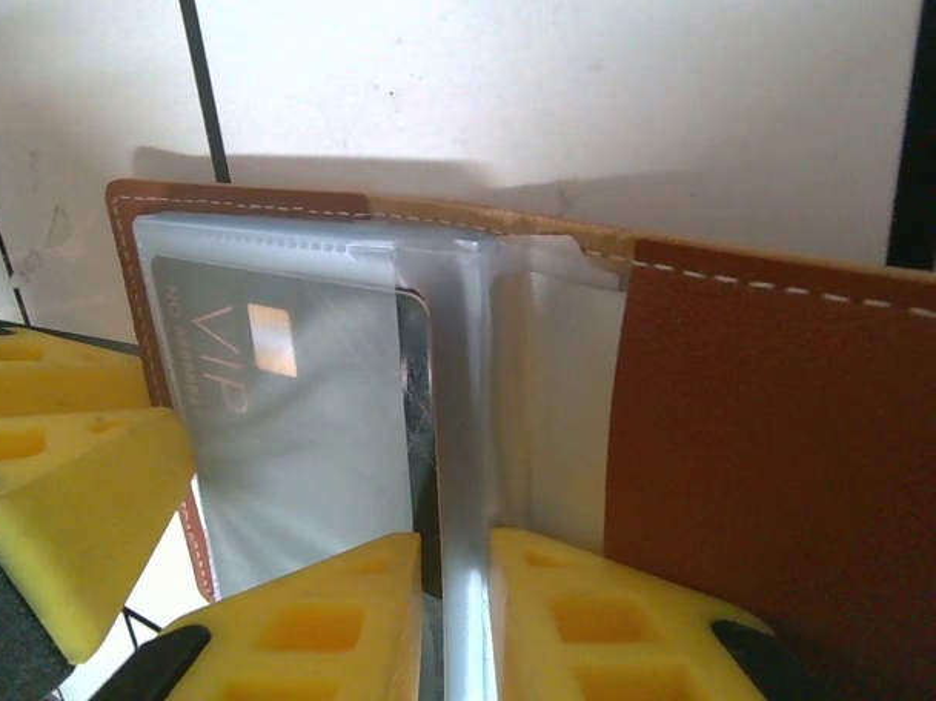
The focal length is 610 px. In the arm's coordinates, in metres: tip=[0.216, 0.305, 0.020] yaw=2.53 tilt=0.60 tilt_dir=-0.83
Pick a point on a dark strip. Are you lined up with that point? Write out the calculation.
Dark strip: at (214, 131)
Where the gripper would land if lowered vertically: (457, 562)
Offset right in the picture ≈ -0.053 m
Offset up in the picture ≈ 0.063 m
Picture right, in the arm's axes = (cos(yaw), sin(yaw)) = (cos(2.53), sin(2.53)) = (-0.819, 0.574)
Picture up, in the arm's axes = (-sin(yaw), cos(yaw)) = (-0.574, -0.819)
Move = offset right × picture right + offset up × picture up = -0.053 × (-0.819, 0.574) + 0.063 × (-0.574, -0.819) = (0.007, -0.082) m
Target = tip + move = (0.216, 0.305) + (0.007, -0.082) = (0.223, 0.223) m
Length of the move = √(0.007² + (-0.082)²) = 0.082 m
Lined up (within 0.02 m)? 0.082 ≥ 0.02, so no
